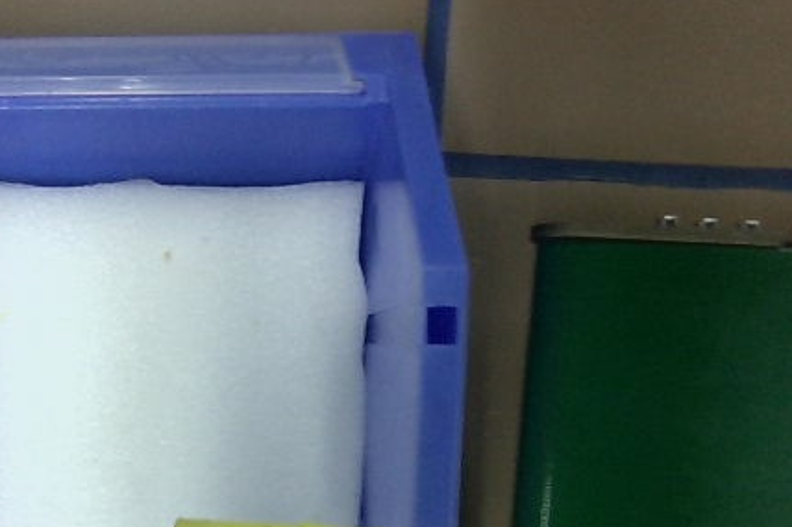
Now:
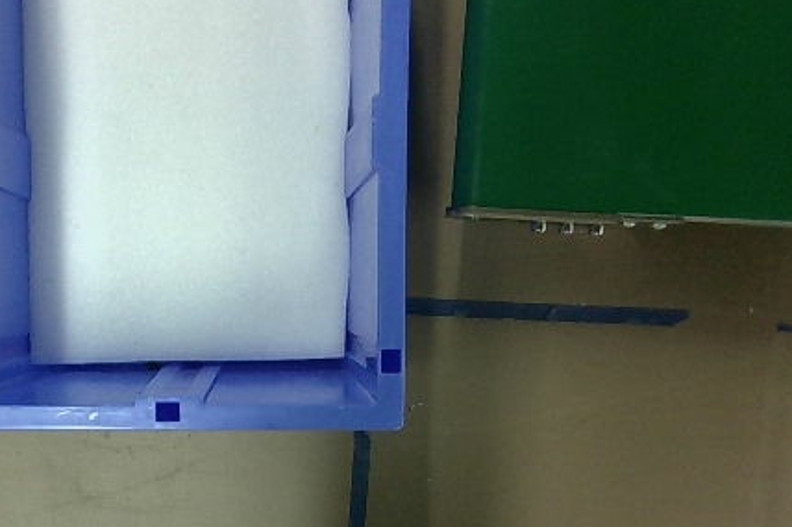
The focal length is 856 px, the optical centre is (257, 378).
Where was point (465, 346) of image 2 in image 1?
out of view
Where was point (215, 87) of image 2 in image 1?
[183, 464]
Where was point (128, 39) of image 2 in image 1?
[67, 400]
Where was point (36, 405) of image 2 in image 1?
out of view
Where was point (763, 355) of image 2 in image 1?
out of view
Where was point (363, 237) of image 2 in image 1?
out of view
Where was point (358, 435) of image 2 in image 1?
out of view
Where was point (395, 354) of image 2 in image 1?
out of view
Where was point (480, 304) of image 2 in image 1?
out of view
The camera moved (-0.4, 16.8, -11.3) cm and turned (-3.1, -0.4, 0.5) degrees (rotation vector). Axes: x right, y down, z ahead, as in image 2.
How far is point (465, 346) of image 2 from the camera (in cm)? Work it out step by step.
In image 1: out of view, so can't triangulate
Depth ≈ 49.4 cm
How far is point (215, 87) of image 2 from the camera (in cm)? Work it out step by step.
In image 1: (183, 464)
Lens distortion: small
Without the rotation = (183, 464) rotated by (3.1, 0.4, -0.5) degrees = (190, 418)
Parallax in y = 418 − 87 = 331 px
Pixels from centre = 418 − 378 = 40 px
Depth = (focal length × move down − pixels from centre × move ahead) / parallax = (856 × 16.8 − 40 × (-11.3)) / 331 = (14380.8 − (-452)) / 331 = 14832.8 / 331 = 44.8 cm
